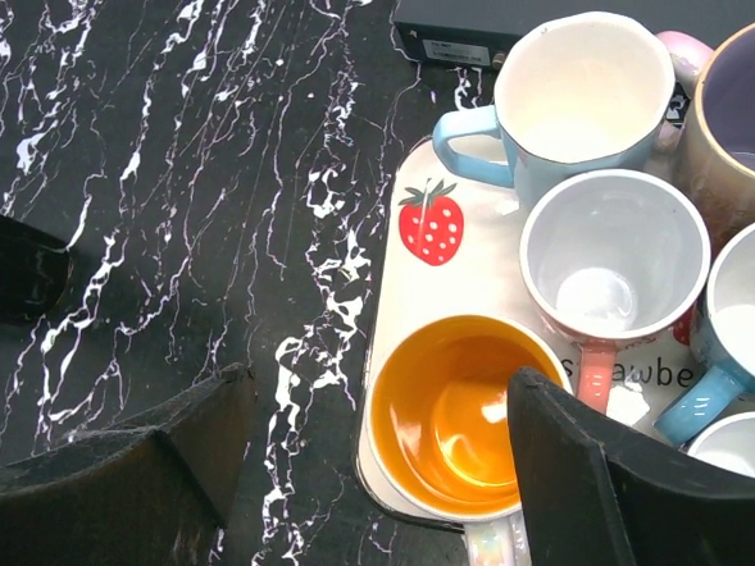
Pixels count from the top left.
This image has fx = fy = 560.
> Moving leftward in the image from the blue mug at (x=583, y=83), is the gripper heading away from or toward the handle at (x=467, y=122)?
Toward
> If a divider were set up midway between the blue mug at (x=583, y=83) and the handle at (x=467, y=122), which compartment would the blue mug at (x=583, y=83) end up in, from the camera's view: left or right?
Right
